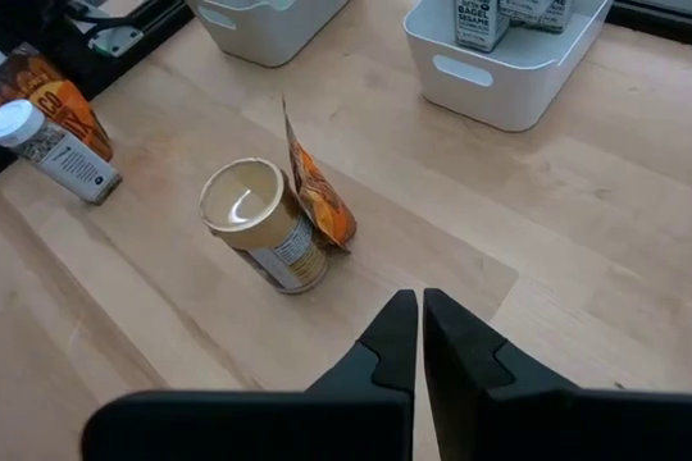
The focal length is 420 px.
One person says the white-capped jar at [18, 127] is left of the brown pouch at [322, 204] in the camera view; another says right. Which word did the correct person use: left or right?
left
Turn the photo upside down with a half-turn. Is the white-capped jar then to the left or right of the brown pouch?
right
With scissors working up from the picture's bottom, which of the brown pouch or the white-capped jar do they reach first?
the brown pouch
